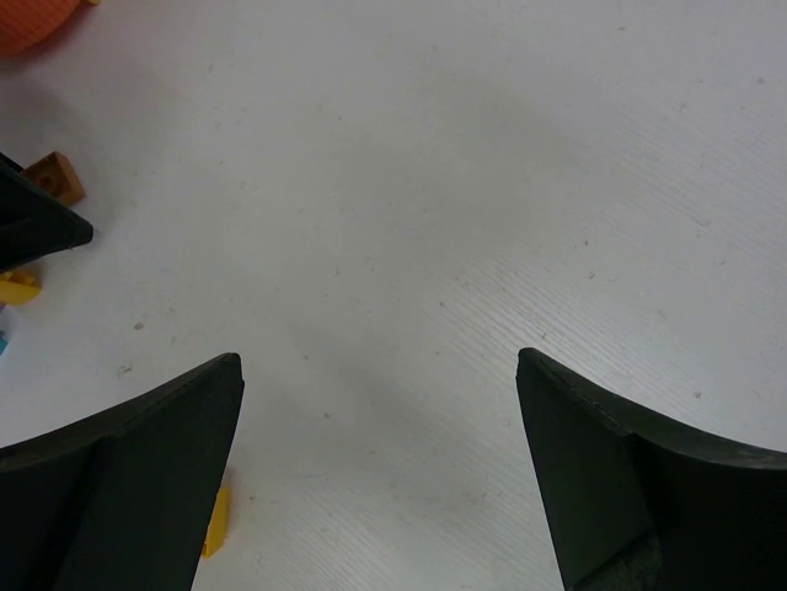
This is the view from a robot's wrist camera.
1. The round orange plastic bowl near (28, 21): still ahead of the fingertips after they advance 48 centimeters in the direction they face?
No.
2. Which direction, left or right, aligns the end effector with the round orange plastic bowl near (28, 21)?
Left.
